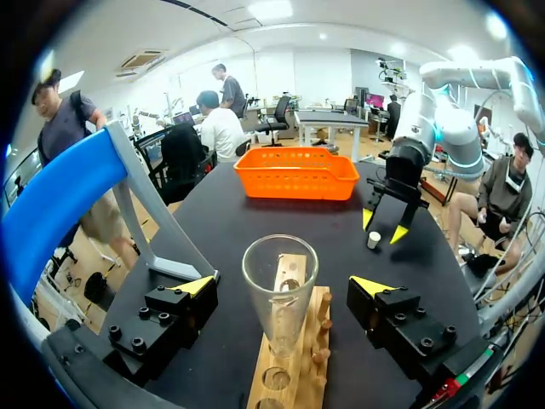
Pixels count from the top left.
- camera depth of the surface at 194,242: 34.6 centimeters
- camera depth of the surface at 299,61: 351.1 centimeters
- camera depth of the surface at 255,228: 37.1 centimeters
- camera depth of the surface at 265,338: 18.8 centimeters
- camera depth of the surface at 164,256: 31.6 centimeters
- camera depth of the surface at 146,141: 85.8 centimeters
